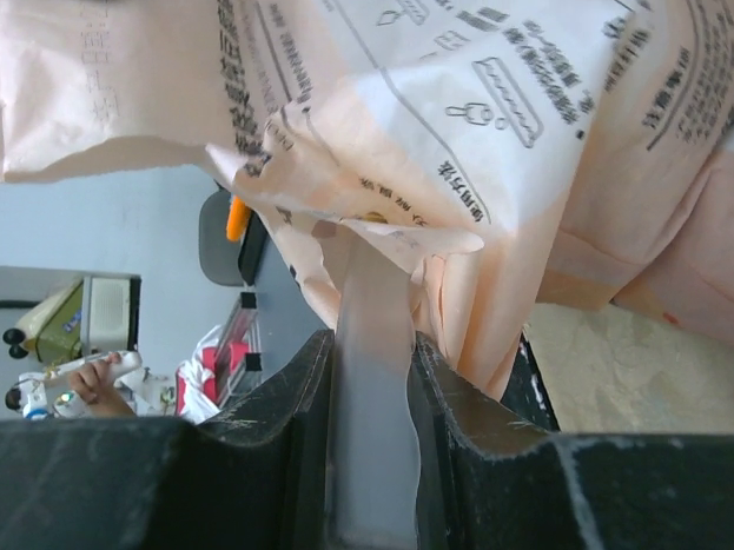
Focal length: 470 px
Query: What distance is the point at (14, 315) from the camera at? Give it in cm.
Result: 221
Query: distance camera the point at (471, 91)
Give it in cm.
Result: 13
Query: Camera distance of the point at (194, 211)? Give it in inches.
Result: 102
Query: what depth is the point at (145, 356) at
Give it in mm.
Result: 2122
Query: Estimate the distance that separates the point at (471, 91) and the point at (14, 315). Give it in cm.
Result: 271
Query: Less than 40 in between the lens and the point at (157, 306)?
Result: no
